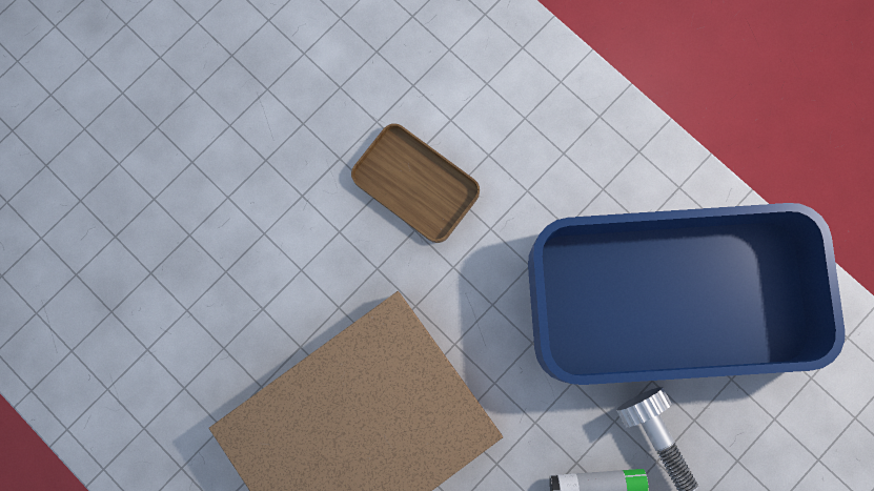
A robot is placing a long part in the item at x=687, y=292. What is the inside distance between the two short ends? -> about 0.202 m
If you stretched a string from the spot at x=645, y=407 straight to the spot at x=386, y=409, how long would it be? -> about 0.188 m
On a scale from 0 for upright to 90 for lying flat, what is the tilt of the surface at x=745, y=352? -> about 90 degrees
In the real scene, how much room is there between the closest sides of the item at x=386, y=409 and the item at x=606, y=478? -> about 0.046 m
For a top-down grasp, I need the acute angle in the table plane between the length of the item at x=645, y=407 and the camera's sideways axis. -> about 63 degrees
